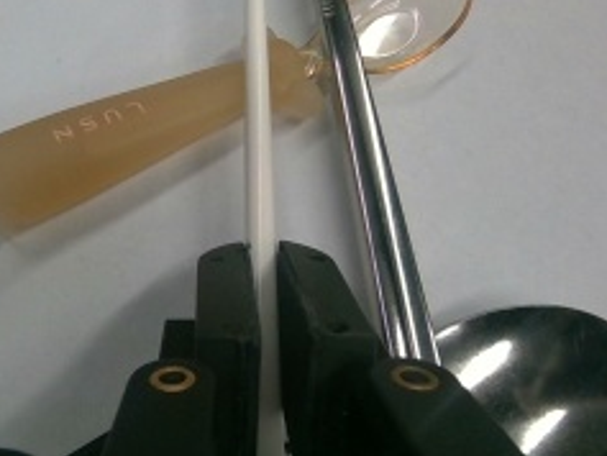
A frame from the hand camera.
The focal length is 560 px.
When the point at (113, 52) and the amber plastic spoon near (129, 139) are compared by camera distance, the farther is the point at (113, 52).
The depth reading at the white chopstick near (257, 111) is 5.2 in.
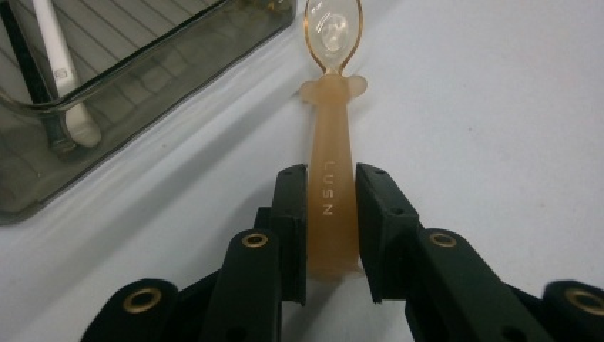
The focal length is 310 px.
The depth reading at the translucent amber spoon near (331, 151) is 3.9 in.
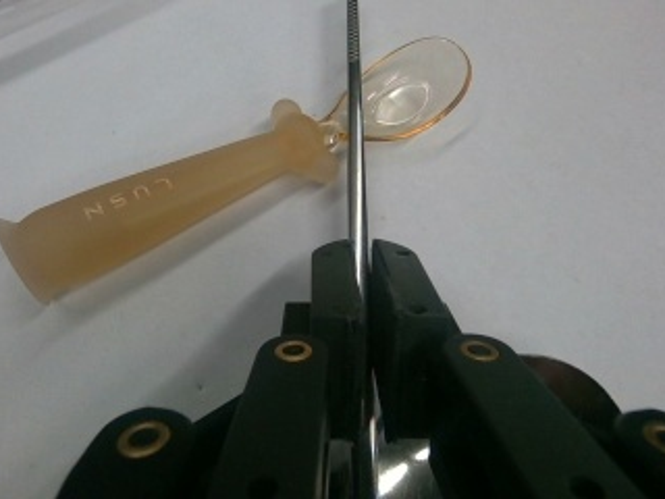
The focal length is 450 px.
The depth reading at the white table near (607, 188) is 5.8 in.
